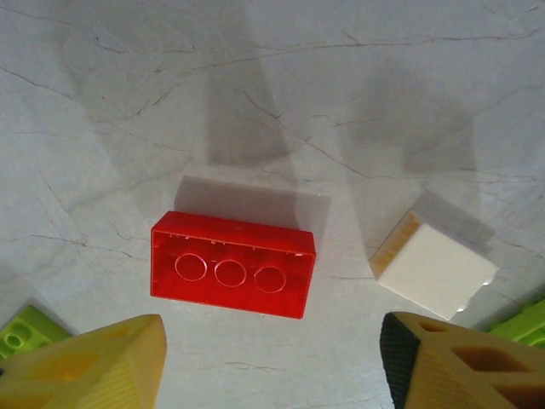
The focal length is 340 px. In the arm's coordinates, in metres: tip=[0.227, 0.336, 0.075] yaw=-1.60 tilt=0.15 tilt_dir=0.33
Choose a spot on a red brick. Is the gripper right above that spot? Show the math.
Red brick: pixel (232, 264)
Going straight down, the gripper lands at: (278, 262)
Offset right in the picture ≈ -0.019 m
Offset up in the picture ≈ -0.004 m
Picture right, in the arm's axes = (cos(yaw), sin(yaw)) = (cos(-1.60), sin(-1.60)) = (-0.029, -1.000)
Picture up, in the arm's axes = (-sin(yaw), cos(yaw)) = (1.000, -0.029)
Move = offset right × picture right + offset up × picture up = -0.019 × (-0.029, -1.000) + (-0.004) × (1.000, -0.029) = (-0.003, 0.019) m
Target = tip + move = (0.227, 0.336) + (-0.003, 0.019) = (0.224, 0.355) m
Length of the move = √((-0.003)² + 0.019²) = 0.019 m
Lined up (within 0.02 m)? 0.019 < 0.02, so yes
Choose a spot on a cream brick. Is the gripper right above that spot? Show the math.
Cream brick: pixel (434, 268)
Going straight down, the gripper lands at: (278, 262)
Offset right in the picture ≈ 0.063 m
Offset up in the picture ≈ -0.005 m
Picture right, in the arm's axes = (cos(yaw), sin(yaw)) = (cos(-1.60), sin(-1.60)) = (-0.029, -1.000)
Picture up, in the arm's axes = (-sin(yaw), cos(yaw)) = (1.000, -0.029)
Move = offset right × picture right + offset up × picture up = 0.063 × (-0.029, -1.000) + (-0.005) × (1.000, -0.029) = (-0.007, -0.063) m
Target = tip + move = (0.227, 0.336) + (-0.007, -0.063) = (0.220, 0.273) m
Length of the move = √((-0.007)² + (-0.063)²) = 0.063 m
Lined up (within 0.02 m)? 0.063 ≥ 0.02, so no
